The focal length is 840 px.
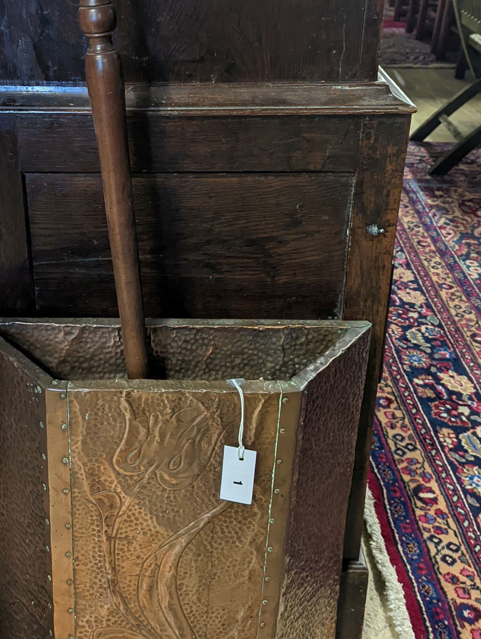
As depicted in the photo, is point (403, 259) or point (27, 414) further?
point (403, 259)

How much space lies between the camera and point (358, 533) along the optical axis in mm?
1508

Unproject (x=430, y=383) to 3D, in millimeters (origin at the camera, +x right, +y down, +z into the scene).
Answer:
(517, 170, 2359)

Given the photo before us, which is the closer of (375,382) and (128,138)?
(128,138)

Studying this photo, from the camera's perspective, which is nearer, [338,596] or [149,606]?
[149,606]

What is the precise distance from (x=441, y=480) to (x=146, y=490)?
1.09 m

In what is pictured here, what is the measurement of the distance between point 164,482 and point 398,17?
5.55 m

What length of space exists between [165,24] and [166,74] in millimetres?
69

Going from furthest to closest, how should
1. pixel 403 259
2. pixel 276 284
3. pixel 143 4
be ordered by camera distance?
pixel 403 259, pixel 276 284, pixel 143 4

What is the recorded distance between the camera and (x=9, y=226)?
4.03 feet

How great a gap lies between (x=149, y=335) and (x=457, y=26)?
11.1ft

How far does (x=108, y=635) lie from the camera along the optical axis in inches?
48.2

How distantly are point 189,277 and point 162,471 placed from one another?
12.7 inches

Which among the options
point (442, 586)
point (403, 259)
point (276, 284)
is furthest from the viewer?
point (403, 259)

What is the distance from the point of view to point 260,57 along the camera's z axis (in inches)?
45.2

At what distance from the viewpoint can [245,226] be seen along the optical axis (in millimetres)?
1263

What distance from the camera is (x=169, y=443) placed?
1.10 m

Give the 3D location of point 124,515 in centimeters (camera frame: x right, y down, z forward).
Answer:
(-16, 26, 114)

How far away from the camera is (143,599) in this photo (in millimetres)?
1197

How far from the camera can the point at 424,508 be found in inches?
76.7

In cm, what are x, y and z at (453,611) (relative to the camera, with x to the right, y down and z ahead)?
(41, 55, 171)

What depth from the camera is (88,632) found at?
122cm

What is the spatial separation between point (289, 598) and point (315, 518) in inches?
4.8
